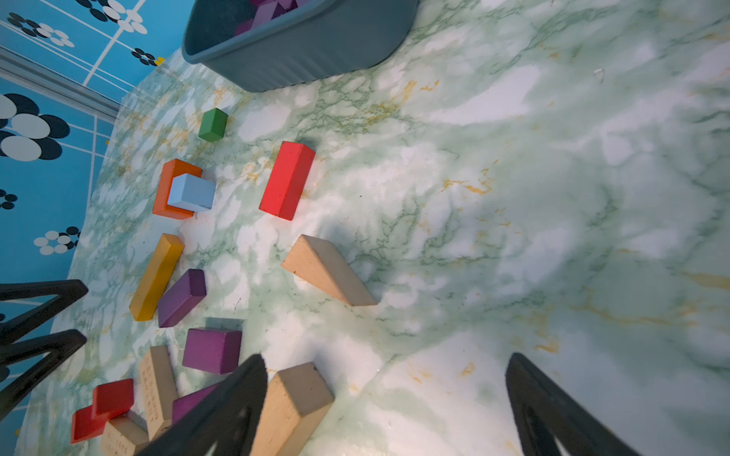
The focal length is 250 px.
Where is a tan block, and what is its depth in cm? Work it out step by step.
Position in the image: (156, 368)
Edges: (143, 394), (176, 390)
Size in pixels = sqrt((176 - 143)^2 + (394 - 390)^2) = 33 px
Actual size ≈ 3.2 cm
Distance from the camera = focal length * actual size / size in pixels = 250 * 3.2 / 33 = 24.2 cm
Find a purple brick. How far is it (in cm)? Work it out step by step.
Position in the image: (181, 298)
Edges: (158, 320), (204, 275)
Size in pixels = sqrt((204 - 158)^2 + (320 - 275)^2) = 64 px
Actual size ≈ 6.7 cm
Distance from the camera = focal length * actual size / size in pixels = 250 * 6.7 / 64 = 26.2 cm
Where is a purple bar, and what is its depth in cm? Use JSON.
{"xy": [178, 406], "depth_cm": 19.7}
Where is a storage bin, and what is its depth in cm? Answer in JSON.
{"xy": [333, 37], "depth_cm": 17.7}
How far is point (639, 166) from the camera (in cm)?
11.6
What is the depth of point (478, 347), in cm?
13.0
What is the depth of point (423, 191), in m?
0.164
